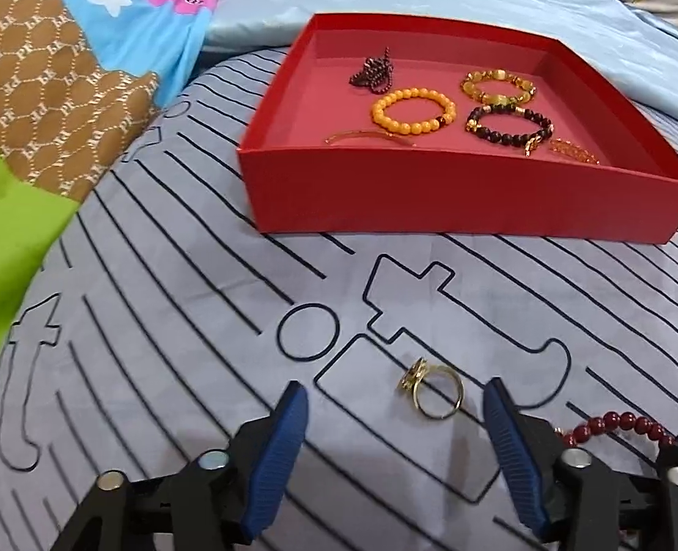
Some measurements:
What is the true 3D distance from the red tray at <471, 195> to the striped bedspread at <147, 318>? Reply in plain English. roughly 15.5 cm
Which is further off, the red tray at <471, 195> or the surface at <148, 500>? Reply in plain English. The red tray at <471, 195>, I'd say.
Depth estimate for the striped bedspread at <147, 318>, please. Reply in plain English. Its depth is about 15.6 cm.
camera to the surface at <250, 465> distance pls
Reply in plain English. About 7.8 cm from the camera.
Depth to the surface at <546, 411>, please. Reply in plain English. Depth: 12.3 cm.
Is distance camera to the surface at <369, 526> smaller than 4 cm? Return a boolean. false
